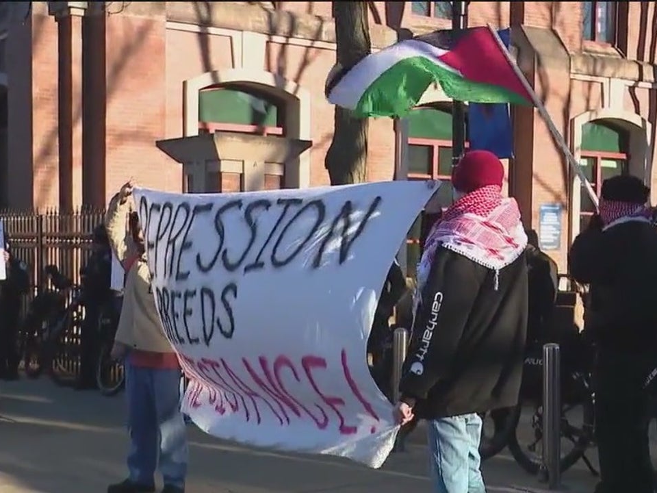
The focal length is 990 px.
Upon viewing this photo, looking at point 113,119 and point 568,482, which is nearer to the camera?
point 568,482

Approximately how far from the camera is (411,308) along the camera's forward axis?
9144 mm

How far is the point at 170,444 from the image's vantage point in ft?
19.4

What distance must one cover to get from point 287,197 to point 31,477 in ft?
10.4

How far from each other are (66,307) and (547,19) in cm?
1166

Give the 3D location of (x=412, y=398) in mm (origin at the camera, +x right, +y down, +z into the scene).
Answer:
(349, 632, 4153)

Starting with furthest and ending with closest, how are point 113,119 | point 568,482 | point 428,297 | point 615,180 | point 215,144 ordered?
point 113,119
point 215,144
point 568,482
point 615,180
point 428,297

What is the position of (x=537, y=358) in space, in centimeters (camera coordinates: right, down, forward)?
(151, 81, 722)

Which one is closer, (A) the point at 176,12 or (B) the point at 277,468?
(B) the point at 277,468

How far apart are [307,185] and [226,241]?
10629 millimetres

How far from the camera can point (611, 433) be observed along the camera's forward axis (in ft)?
17.6

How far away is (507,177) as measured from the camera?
18.8 meters

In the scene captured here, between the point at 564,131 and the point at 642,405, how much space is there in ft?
47.1

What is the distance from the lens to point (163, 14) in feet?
48.0

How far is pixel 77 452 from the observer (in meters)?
7.64

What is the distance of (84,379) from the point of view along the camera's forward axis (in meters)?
10.8

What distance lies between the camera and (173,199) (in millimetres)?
5752

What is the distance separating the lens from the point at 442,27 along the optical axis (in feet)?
58.1

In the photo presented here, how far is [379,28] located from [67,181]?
577 centimetres

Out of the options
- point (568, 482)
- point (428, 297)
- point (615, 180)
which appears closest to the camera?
point (428, 297)

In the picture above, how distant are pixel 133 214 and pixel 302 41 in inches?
411

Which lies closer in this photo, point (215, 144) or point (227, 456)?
point (227, 456)

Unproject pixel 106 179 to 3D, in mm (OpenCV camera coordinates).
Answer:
(-3241, -974, 14366)
